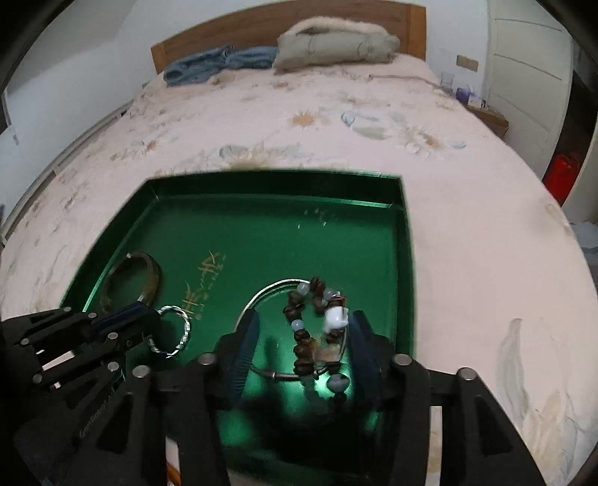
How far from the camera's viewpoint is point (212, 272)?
173 mm

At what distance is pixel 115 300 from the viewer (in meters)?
0.160

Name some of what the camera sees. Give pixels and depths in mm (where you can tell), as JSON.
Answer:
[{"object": "twisted silver ring", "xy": [175, 329]}, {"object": "green tray", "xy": [405, 239], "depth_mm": 146}, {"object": "folded coat", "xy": [336, 46]}, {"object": "dark bangle", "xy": [130, 280]}, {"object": "bead bracelet", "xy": [314, 325]}, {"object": "thin silver bangle", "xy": [261, 295]}]

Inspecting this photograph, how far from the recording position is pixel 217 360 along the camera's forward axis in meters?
0.074

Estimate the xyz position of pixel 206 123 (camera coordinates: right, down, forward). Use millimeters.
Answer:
(-225, -301, 431)

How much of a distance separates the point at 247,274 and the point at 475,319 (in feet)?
0.561

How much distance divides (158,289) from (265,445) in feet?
0.484

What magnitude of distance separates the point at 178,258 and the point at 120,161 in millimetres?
463

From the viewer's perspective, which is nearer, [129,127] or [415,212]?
[415,212]

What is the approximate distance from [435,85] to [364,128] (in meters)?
0.713

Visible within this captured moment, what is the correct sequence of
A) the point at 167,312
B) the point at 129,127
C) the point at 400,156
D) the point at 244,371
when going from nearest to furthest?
1. the point at 244,371
2. the point at 167,312
3. the point at 400,156
4. the point at 129,127

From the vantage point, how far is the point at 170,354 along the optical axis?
5.14 inches

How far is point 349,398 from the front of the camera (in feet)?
0.355

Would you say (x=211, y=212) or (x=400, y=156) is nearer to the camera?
(x=211, y=212)

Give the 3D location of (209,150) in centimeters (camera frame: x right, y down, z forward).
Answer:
(-15.2, -16.5, 31.8)

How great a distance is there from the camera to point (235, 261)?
178 mm

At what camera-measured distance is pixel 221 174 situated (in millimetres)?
216

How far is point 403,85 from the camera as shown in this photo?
58.8cm
